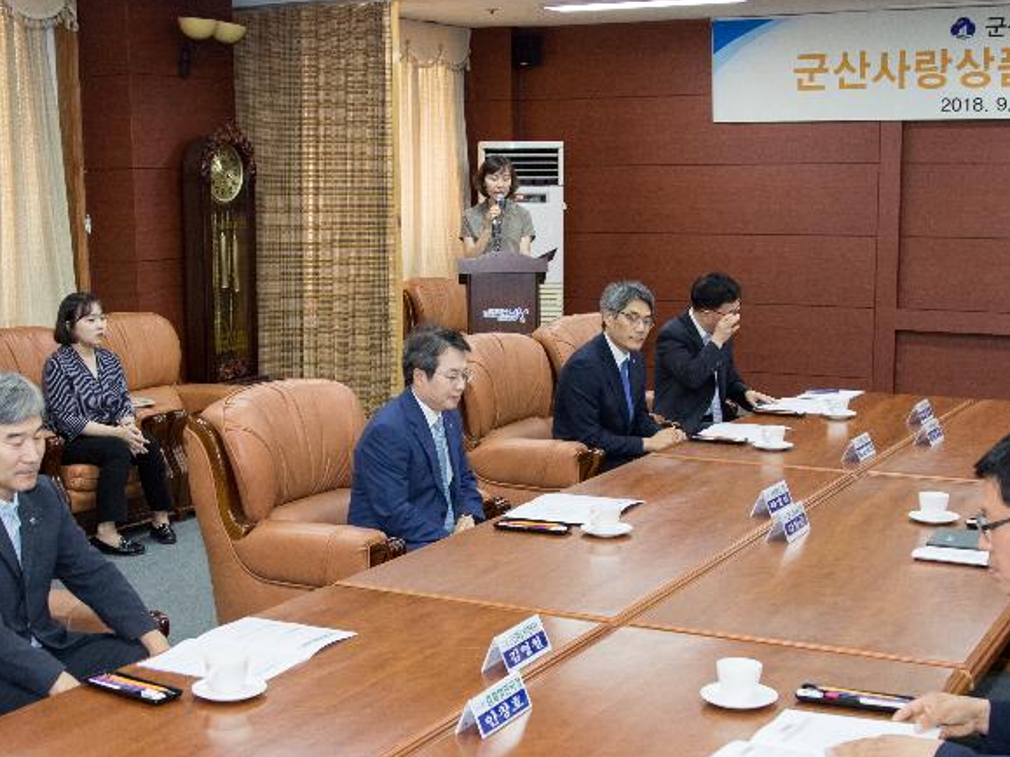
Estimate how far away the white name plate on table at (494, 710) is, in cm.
262.3
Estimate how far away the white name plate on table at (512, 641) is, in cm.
293.4
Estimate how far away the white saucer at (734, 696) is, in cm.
270.9
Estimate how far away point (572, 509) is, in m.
4.254
